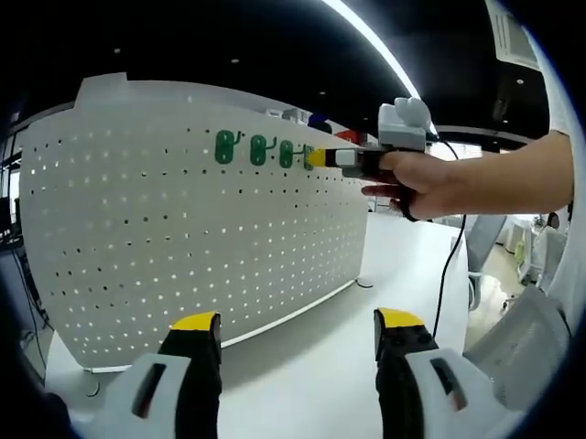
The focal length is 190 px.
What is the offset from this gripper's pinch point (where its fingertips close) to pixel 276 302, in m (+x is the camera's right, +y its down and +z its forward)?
(-0.032, 0.097, 0.216)

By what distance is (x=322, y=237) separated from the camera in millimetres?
393

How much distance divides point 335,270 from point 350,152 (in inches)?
11.75

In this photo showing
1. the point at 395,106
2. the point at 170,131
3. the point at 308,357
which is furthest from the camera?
the point at 308,357

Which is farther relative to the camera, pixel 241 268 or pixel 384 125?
pixel 241 268

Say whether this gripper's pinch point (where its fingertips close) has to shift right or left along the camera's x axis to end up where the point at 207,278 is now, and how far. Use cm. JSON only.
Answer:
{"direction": "left", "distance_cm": 12.0}

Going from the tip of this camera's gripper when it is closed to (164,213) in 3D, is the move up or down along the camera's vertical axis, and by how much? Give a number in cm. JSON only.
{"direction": "up", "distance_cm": 6.2}

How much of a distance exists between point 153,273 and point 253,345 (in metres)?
0.209

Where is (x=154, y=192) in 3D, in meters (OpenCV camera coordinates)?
(-0.162, -0.036, 0.177)

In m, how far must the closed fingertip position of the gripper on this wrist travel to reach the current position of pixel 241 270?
0.174

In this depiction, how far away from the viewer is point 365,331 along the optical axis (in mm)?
325

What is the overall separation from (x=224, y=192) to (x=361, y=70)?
10.977 feet

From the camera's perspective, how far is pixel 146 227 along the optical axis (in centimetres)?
17.6

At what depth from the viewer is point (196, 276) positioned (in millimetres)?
230

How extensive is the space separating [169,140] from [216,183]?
8.4 centimetres

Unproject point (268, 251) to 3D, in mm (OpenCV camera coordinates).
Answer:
(-43, 46, 307)

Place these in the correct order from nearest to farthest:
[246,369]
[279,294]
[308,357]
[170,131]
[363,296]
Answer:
[170,131] → [246,369] → [308,357] → [279,294] → [363,296]

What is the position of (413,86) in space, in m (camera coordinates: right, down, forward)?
(1.716, -1.996, 1.890)

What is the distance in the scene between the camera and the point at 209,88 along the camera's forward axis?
7.041 feet

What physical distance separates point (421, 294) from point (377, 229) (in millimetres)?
831

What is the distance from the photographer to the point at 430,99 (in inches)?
98.82

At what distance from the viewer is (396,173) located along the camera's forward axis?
210 millimetres

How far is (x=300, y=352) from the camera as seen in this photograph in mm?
277

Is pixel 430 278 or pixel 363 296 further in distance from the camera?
pixel 430 278

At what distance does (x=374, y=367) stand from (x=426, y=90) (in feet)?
13.331

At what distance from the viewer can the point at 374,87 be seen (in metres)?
2.667

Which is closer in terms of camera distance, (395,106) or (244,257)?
(395,106)
